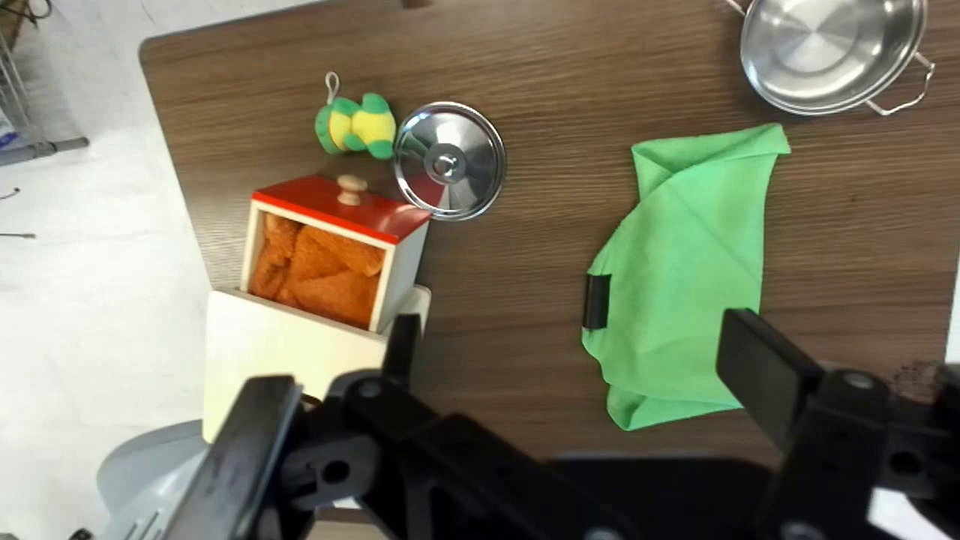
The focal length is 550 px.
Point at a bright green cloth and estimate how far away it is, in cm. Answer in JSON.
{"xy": [690, 256], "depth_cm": 42.8}
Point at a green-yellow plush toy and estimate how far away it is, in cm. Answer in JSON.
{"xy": [356, 127], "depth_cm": 44.1}
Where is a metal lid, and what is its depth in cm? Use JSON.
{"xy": [450, 160], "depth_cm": 45.5}
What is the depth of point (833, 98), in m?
0.37
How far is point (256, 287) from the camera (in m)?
0.45
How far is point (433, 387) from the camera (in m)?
0.54
